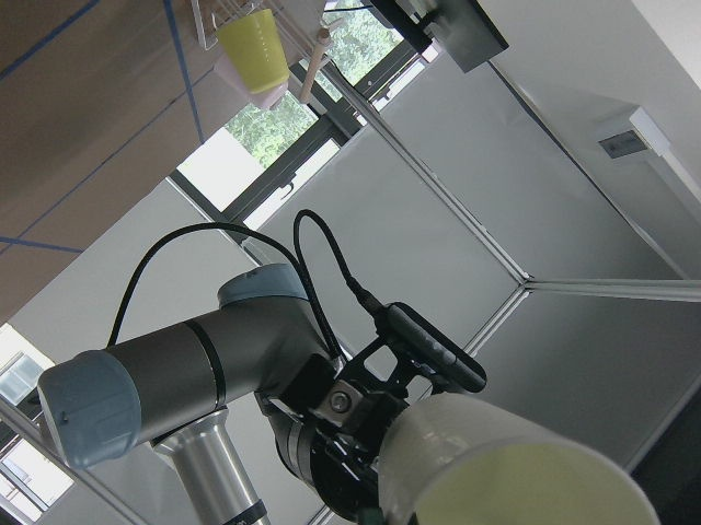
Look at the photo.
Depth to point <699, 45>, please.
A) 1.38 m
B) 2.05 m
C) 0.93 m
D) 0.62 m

B

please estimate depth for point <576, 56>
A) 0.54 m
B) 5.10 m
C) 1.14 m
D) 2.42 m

D

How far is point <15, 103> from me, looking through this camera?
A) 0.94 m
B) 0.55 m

B

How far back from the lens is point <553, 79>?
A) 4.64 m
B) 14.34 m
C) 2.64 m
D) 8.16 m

C

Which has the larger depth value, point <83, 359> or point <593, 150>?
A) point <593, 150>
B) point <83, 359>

A

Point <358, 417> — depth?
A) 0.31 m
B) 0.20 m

A

